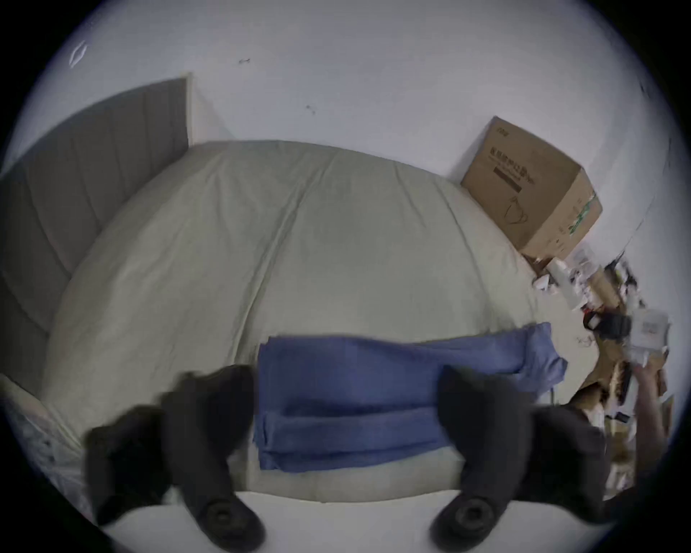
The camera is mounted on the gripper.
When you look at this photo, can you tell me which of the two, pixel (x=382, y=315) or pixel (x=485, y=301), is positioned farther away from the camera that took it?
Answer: pixel (x=485, y=301)
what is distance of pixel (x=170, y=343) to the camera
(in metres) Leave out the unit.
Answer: 0.22
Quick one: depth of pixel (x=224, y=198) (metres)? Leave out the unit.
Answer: 0.44
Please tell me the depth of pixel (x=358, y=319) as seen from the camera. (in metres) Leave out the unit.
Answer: 0.32
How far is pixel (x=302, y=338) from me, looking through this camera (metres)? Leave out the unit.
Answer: 0.26
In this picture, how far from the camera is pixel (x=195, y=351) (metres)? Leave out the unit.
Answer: 0.23
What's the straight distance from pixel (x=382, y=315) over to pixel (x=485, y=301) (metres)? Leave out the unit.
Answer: 0.29
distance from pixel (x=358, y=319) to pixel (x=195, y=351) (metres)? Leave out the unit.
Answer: 0.25
